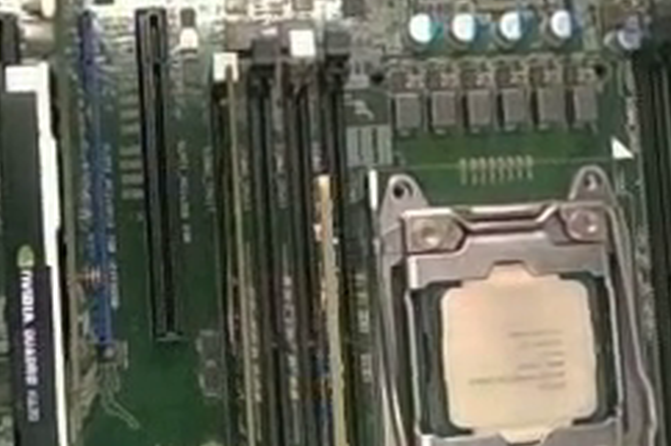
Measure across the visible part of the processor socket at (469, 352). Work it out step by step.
Real span ≈ 7.5 cm
Endpoints: (379, 362), (636, 336)
Span in pixels = √((636 − 379)² + (362 − 336)²) = 258 px
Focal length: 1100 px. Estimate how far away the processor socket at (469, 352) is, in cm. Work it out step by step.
Distance from the camera = focal length × real span / span in pixels = 1100 × 7.5 / 258 = 32.0 cm
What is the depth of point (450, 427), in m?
0.305
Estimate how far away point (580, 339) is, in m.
0.308
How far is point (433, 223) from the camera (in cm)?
30.7
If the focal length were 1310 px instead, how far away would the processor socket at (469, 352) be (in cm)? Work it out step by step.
Distance from the camera = focal length × real span / span in pixels = 1310 × 7.5 / 258 = 38.1 cm
